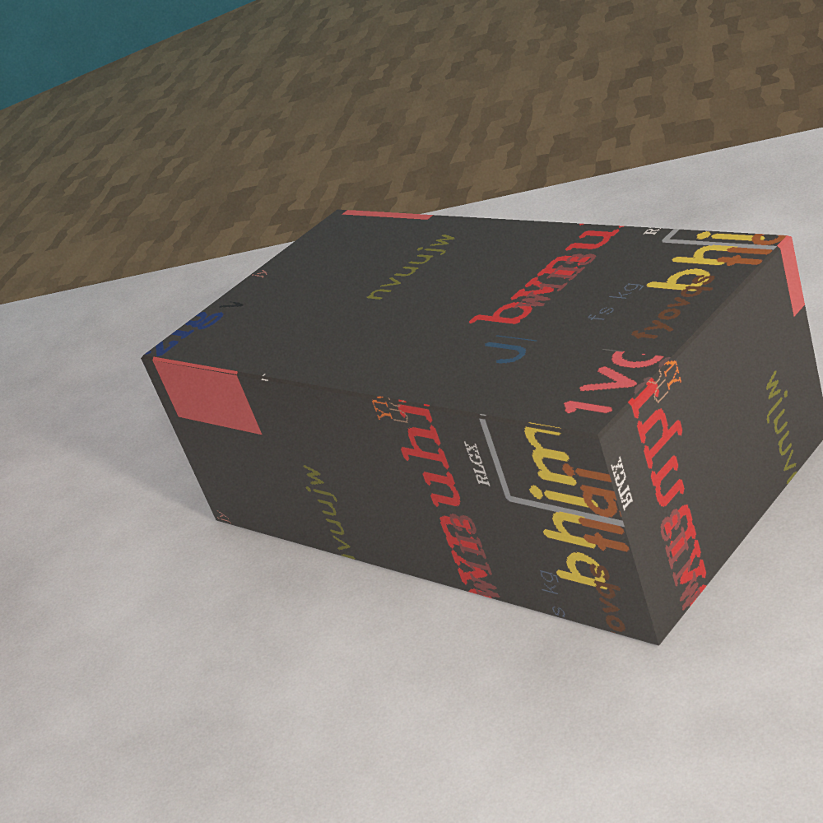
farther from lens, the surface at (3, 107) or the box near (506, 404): the surface at (3, 107)
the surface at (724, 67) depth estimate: 2.356 metres
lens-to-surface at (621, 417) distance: 0.332 metres
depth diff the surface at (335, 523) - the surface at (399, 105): -2.269 metres
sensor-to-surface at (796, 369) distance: 0.390 metres
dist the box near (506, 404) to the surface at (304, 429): 0.075 metres
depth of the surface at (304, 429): 0.403 metres
